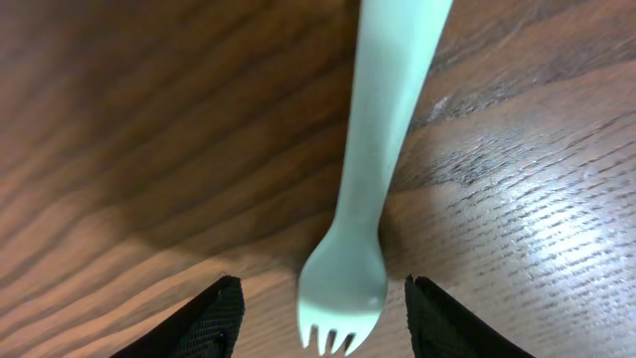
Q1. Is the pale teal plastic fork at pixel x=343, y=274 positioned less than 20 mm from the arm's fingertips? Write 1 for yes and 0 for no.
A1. 1

